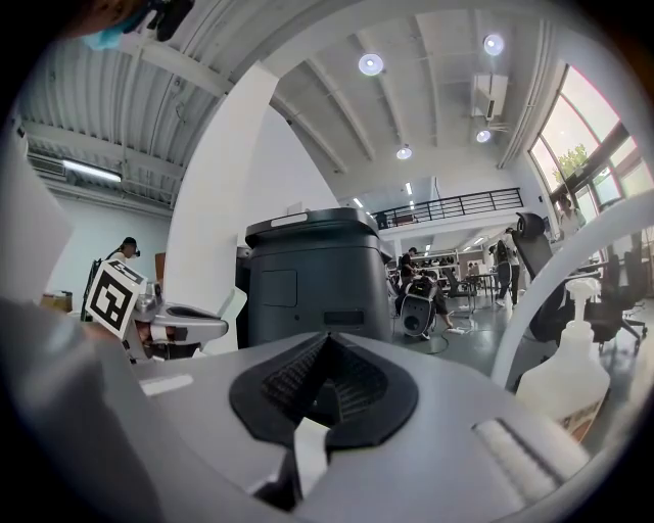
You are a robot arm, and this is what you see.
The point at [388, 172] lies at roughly 5.1m from the camera.
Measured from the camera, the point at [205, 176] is 0.4m away.
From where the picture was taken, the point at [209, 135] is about 0.4m away.
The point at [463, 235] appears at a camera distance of 4.2m.
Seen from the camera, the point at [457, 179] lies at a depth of 4.0m.
